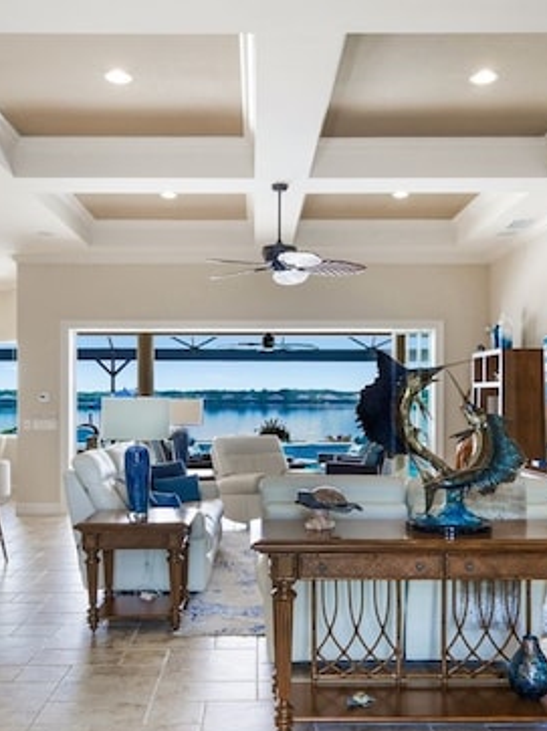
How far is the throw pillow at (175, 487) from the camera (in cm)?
629.7
